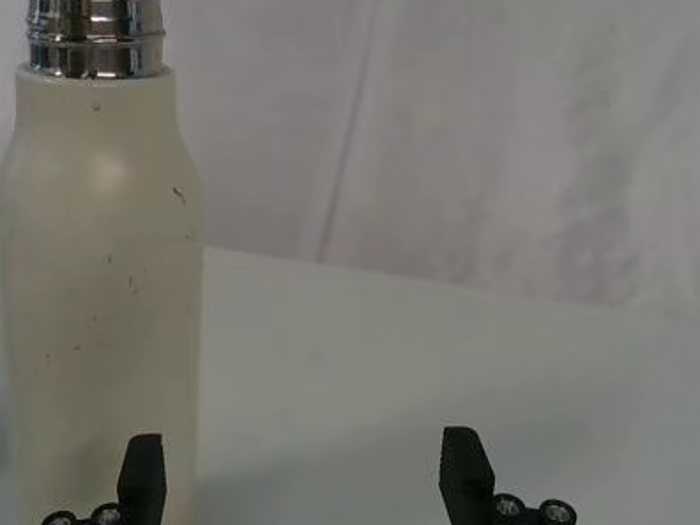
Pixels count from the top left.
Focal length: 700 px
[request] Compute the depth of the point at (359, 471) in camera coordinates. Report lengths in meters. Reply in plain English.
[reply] I'd estimate 0.357 metres.
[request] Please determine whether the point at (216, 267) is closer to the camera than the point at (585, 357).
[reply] no
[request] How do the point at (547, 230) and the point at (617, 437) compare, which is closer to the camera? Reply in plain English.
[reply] The closer one is the point at (617, 437).
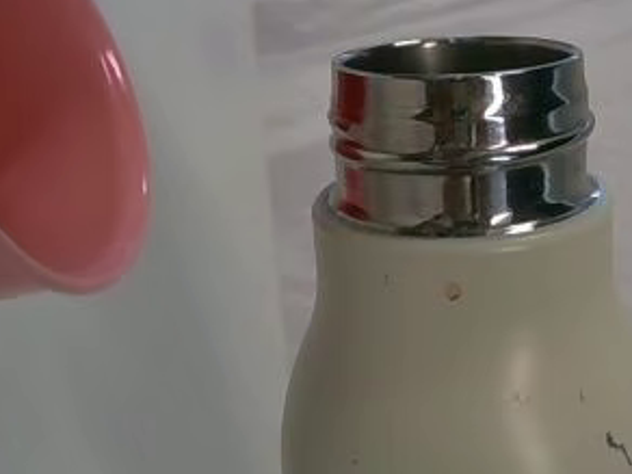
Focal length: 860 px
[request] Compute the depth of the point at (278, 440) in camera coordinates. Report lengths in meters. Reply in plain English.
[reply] I'd estimate 0.456 metres.
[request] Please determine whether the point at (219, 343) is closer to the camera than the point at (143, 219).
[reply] no
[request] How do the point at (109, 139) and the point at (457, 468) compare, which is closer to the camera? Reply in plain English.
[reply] The closer one is the point at (457, 468).
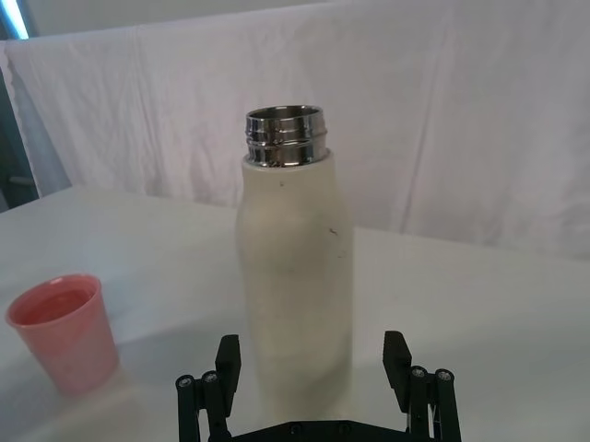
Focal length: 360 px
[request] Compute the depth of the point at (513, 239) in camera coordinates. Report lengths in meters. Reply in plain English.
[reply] I'd estimate 0.509 metres.
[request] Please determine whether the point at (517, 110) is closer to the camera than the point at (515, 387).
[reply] no
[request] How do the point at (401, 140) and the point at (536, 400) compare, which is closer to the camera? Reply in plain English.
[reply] The closer one is the point at (536, 400).
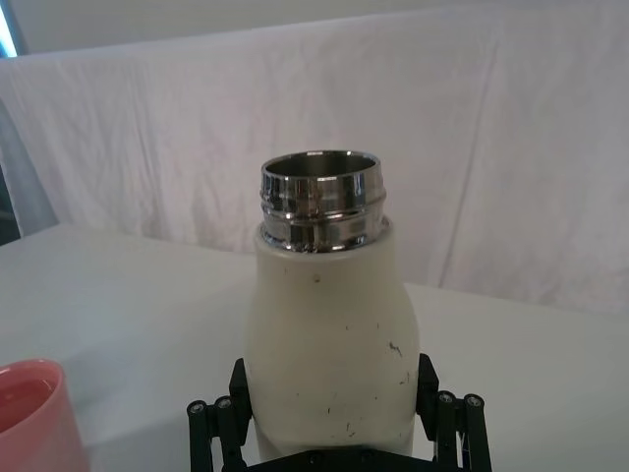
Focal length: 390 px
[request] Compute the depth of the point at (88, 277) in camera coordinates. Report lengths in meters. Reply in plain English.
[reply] I'd estimate 0.542 metres.
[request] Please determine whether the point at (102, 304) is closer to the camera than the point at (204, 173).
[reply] yes
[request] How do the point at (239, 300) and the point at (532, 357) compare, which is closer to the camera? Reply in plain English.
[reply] The closer one is the point at (532, 357).
